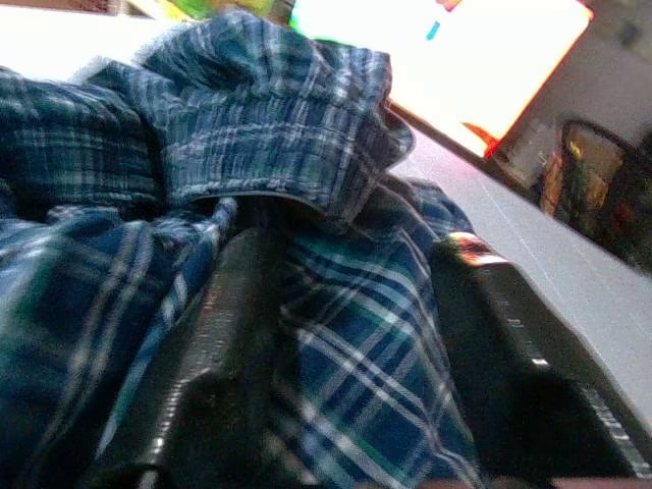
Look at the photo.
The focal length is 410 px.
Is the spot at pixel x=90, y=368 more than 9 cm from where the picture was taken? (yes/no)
no
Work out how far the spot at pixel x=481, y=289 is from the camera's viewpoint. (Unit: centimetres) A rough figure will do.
approx. 7 cm
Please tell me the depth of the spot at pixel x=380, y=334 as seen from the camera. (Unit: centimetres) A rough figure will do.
approx. 10 cm
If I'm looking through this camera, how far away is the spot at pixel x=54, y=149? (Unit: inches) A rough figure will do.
approx. 4 in
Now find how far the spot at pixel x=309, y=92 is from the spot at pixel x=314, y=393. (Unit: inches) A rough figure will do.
approx. 3 in
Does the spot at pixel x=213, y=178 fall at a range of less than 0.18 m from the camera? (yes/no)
yes
